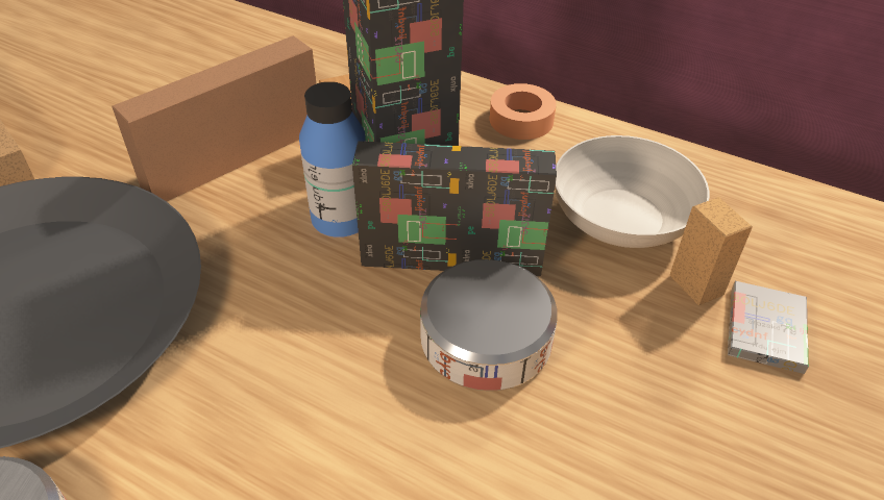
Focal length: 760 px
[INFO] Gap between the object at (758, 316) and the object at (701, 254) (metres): 0.005
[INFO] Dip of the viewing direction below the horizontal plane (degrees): 45
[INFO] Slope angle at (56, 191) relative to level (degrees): 35
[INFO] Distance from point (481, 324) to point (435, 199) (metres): 0.088
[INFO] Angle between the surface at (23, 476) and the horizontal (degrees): 0
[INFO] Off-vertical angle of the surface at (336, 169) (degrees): 1
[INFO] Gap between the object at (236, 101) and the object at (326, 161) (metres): 0.077
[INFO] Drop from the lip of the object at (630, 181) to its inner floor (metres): 0.033
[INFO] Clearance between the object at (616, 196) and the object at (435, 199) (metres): 0.018
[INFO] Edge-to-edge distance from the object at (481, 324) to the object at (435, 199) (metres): 0.016
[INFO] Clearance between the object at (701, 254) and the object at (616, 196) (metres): 0.006
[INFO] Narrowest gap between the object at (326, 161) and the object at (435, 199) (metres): 0.012
